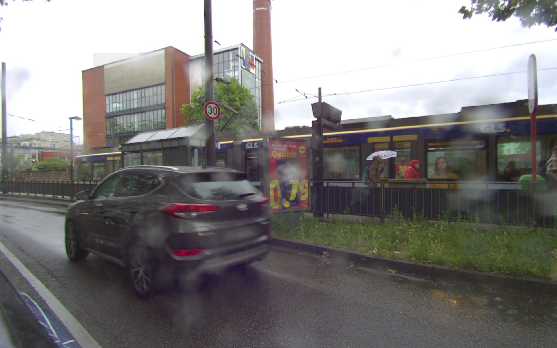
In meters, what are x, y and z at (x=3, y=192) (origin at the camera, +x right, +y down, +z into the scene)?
(-20.68, 1.47, 22.07)

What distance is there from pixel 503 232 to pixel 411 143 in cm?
468

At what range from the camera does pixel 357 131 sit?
10077 mm

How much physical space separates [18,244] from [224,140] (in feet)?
26.6

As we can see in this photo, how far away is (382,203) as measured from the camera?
7.15 metres

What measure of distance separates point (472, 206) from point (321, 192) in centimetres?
344

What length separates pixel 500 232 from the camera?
523 centimetres

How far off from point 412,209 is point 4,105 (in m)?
29.5

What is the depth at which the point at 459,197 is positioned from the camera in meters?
6.40

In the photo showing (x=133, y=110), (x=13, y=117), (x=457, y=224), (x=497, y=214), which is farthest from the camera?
(x=133, y=110)

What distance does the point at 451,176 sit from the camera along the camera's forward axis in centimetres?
864

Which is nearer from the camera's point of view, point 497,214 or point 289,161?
point 497,214

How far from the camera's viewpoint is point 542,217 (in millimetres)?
5719

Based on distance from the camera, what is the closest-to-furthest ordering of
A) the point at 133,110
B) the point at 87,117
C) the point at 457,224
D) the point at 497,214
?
the point at 497,214 → the point at 457,224 → the point at 133,110 → the point at 87,117

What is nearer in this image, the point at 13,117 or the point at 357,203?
the point at 357,203

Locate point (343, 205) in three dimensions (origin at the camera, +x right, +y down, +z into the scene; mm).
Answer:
(1818, 839, 7649)

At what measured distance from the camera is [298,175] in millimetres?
7495

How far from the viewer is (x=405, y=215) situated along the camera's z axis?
6.86 m

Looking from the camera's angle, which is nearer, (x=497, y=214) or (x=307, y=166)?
(x=497, y=214)

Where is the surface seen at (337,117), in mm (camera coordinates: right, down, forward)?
(1955, -1666, 8980)

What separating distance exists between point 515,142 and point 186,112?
100 ft

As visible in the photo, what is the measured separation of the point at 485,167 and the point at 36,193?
2397cm

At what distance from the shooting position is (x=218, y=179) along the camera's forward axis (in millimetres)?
3054
